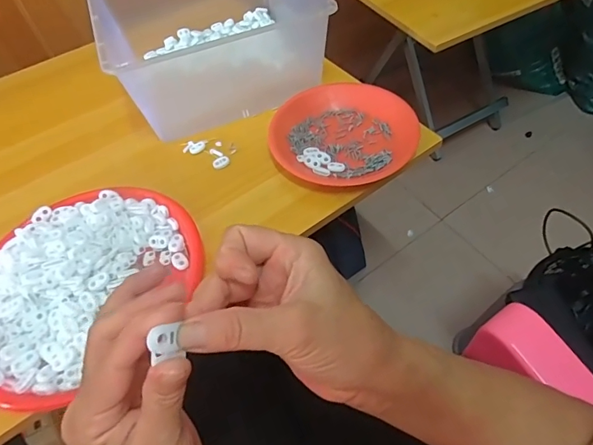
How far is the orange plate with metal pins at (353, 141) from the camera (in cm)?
60.2
